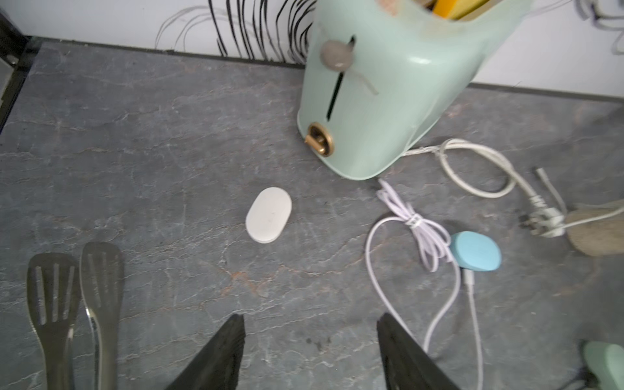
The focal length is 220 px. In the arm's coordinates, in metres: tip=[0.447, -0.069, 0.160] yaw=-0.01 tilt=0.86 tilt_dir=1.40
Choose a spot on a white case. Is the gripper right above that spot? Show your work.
White case: pixel (268, 214)
Spot straight below the gripper: (285, 301)
Error right in the picture ≈ -0.023 m
Error up in the picture ≈ 0.082 m
Picture right, in the arm's axes = (cos(yaw), sin(yaw)) = (cos(-0.01), sin(-0.01)) = (1.000, -0.010)
Picture up, in the arm's axes = (-sin(yaw), cos(yaw)) = (0.010, 1.000)
Move = error right * picture right + error up * picture up = -0.023 * (1.000, -0.010) + 0.082 * (0.010, 1.000) = (-0.022, 0.082) m
Target = tip + move = (0.447, -0.069) + (-0.022, 0.082) = (0.425, 0.013) m
Distance to move = sqrt((-0.022)^2 + 0.082^2) = 0.085 m
Lined up (within 0.02 m)? 0.085 >= 0.02, so no
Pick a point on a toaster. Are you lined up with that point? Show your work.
Toaster: pixel (388, 101)
Spot straight below the gripper: (285, 301)
Error right in the picture ≈ 0.066 m
Error up in the picture ≈ 0.139 m
Picture right, in the arm's axes = (cos(yaw), sin(yaw)) = (cos(-0.01), sin(-0.01)) = (1.000, -0.010)
Picture up, in the arm's axes = (-sin(yaw), cos(yaw)) = (0.010, 1.000)
Move = error right * picture right + error up * picture up = 0.066 * (1.000, -0.010) + 0.139 * (0.010, 1.000) = (0.067, 0.138) m
Target = tip + move = (0.447, -0.069) + (0.067, 0.138) = (0.514, 0.069) m
Distance to move = sqrt(0.067^2 + 0.138^2) = 0.153 m
Lined up (within 0.02 m)? 0.153 >= 0.02, so no
